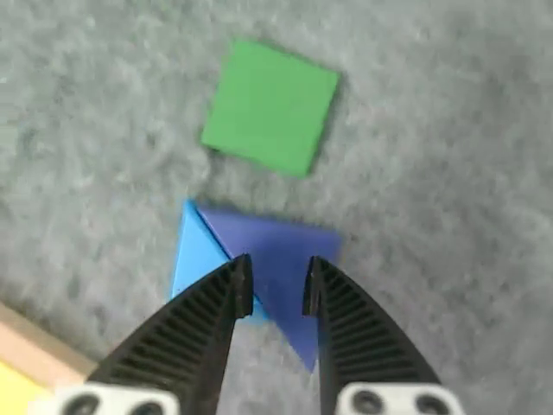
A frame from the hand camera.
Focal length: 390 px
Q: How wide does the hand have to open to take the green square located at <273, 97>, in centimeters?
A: 3.7 cm
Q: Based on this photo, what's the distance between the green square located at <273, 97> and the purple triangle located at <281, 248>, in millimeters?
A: 51 mm
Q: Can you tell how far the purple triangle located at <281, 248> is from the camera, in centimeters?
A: 13.2 cm
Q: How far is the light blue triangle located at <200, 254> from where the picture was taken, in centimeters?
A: 13.0 cm
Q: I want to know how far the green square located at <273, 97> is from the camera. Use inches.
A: 5.2 in
